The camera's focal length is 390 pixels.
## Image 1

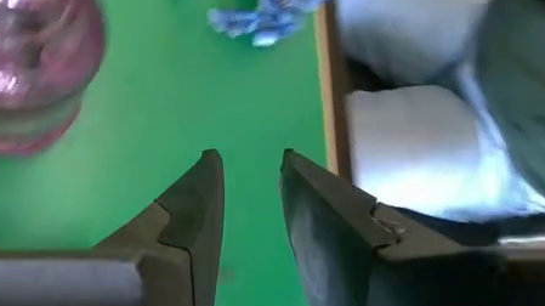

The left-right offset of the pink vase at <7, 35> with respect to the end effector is 0.070 meters to the left.
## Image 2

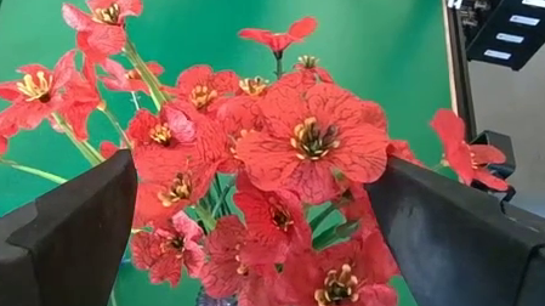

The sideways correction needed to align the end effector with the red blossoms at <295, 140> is 0.010 meters to the right.
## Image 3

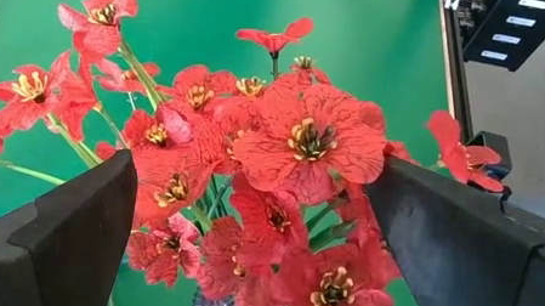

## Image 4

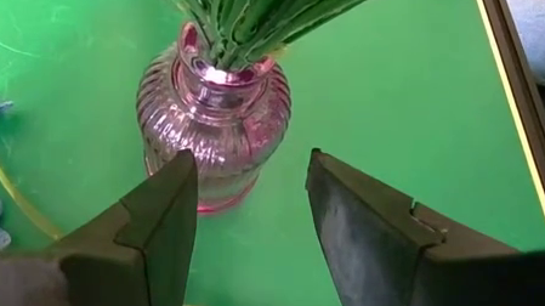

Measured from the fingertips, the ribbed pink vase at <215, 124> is 0.030 meters away.
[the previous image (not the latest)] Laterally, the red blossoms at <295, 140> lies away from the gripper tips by 0.010 meters to the right.
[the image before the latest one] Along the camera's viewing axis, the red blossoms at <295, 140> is 0.104 meters out.
